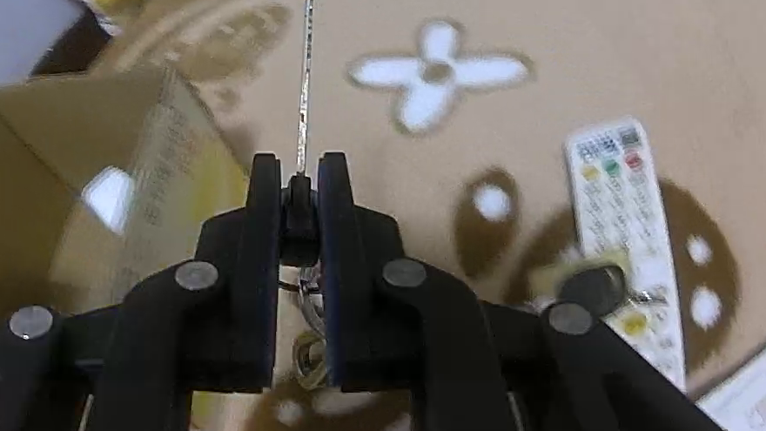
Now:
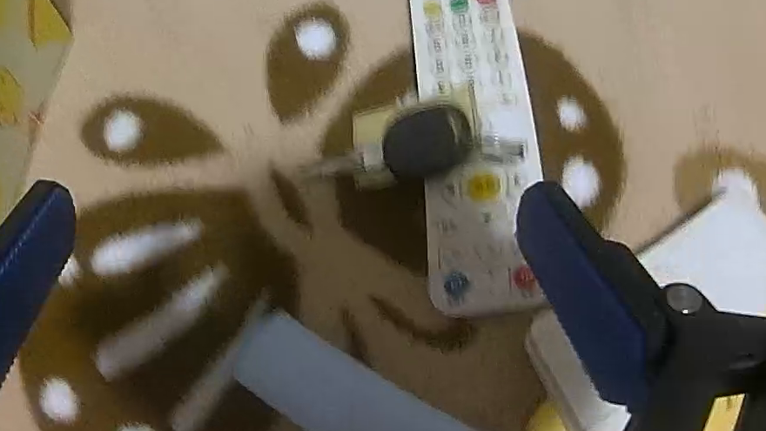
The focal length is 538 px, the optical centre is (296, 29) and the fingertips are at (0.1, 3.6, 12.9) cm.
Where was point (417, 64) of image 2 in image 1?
[578, 223]
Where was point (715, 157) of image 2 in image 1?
out of view
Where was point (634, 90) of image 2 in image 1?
[747, 219]
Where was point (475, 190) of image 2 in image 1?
[627, 327]
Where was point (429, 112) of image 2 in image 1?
[594, 271]
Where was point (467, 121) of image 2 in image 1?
[624, 276]
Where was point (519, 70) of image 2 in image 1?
[661, 224]
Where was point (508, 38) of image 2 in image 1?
[653, 197]
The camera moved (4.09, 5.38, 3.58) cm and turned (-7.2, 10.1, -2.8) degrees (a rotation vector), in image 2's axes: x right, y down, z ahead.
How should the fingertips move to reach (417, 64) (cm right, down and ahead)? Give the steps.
Match in image 1: (578, 223)
Lens distortion: too large to triangulate
Estimated depth ≈ 21.1 cm
Right of the camera = (x - centre x) · depth / focal length = (417 - 296) · 21.1 / 538 = 4.7 cm
Down from the camera = (y - centre y) · depth / focal length = (64 - 29) · 21.1 / 538 = 1.4 cm
Offset = (right, down, depth) - fingertips = (4.7, 1.4, 21.1) - (0.1, 3.6, 12.9) = (4.6, -2.2, 8.2) cm
Would the fingertips close on that exact spot? no
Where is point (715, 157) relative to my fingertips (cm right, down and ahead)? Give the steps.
Match in image 1: out of view, so can't triangulate
Estimated depth ≈ 16.8 cm
Right of the camera ≈ 17.3 cm
Down from the camera ≈ 5.3 cm
Offset = (right, down, depth) - fingertips = (17.3, 5.3, 16.8) - (0.1, 3.6, 12.9) = (17.2, 1.7, 3.9) cm
Would the fingertips close on that exact spot? no
